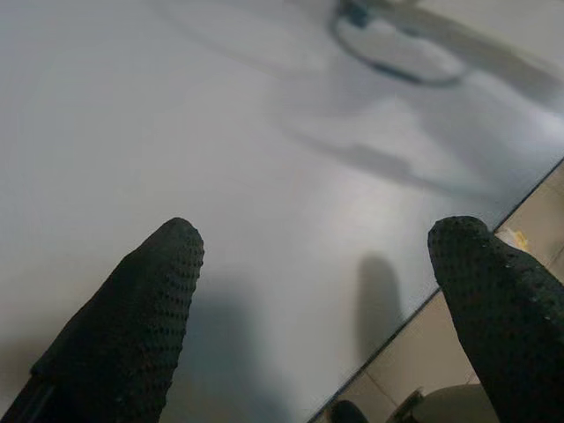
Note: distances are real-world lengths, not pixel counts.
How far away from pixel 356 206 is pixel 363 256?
0.02 metres

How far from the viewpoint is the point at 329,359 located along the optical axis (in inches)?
4.02

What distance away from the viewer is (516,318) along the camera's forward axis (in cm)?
5.7

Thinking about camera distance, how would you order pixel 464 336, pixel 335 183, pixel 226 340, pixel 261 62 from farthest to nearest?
pixel 261 62, pixel 335 183, pixel 226 340, pixel 464 336

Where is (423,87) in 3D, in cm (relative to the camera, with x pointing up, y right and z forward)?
(7.1, 8.1, 20.6)

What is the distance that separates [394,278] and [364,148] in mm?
67

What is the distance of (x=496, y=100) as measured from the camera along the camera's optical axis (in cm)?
21.1

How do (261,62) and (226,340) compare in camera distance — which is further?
(261,62)

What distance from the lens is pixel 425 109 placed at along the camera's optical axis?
0.19m

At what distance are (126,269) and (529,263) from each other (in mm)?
72

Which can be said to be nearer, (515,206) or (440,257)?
(440,257)

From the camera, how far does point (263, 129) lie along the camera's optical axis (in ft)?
0.53

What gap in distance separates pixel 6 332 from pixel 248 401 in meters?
0.07

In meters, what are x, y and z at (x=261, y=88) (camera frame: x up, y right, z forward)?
(0.062, -0.012, 0.181)

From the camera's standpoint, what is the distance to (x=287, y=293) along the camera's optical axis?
0.11m

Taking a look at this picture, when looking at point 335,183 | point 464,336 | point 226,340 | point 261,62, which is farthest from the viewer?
point 261,62

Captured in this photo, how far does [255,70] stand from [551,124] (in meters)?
0.17

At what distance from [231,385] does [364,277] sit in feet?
0.18

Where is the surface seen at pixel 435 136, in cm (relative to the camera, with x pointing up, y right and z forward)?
(3.7, 7.7, 18.0)

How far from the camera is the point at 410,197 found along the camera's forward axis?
5.82 inches

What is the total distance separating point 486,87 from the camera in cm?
21.8

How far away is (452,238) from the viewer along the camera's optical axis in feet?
0.26

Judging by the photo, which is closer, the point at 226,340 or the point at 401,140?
the point at 226,340
